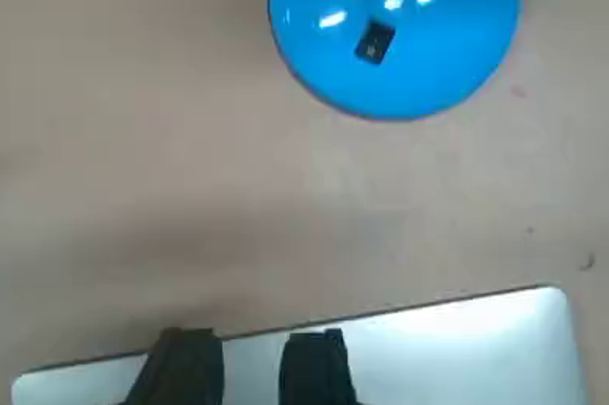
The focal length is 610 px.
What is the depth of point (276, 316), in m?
0.334
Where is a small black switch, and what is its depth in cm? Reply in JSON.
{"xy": [374, 44], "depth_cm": 30.8}
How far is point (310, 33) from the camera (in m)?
0.333
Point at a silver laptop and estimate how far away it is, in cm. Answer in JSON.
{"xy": [426, 366], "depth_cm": 32.6}
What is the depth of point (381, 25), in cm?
30.4
